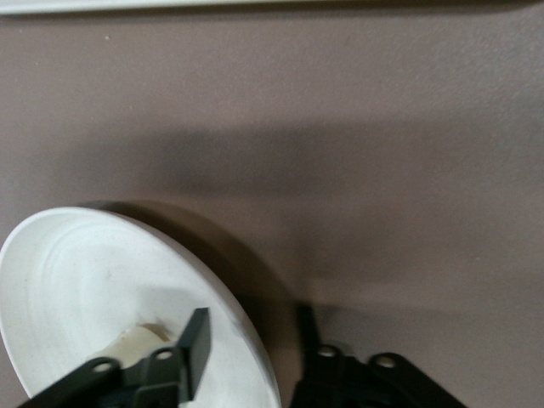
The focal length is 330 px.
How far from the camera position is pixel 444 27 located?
4.22 inches

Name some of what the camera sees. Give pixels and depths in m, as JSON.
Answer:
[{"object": "plate", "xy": [84, 280], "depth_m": 0.202}, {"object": "bun", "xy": [136, 345], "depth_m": 0.180}]

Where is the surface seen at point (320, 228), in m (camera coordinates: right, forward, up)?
(0.020, 0.147, -0.010)

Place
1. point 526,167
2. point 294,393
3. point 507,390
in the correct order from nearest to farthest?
point 294,393, point 526,167, point 507,390

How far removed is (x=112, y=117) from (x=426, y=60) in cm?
15.0

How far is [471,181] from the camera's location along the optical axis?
0.120m

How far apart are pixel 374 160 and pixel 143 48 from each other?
0.117 metres

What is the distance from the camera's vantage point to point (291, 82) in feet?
0.439

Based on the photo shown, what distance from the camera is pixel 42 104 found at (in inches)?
7.40

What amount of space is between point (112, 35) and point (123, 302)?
14.4 centimetres

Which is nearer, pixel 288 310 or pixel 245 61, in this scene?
pixel 245 61

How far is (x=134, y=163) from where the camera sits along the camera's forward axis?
0.175 metres

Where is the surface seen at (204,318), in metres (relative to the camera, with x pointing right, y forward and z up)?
(-0.032, 0.150, -0.052)

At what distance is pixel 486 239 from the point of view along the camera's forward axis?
0.123 metres

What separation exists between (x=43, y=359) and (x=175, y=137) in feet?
0.604

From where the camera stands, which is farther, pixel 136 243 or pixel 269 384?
pixel 136 243

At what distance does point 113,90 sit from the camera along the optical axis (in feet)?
0.546

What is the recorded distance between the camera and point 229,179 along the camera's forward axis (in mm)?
157
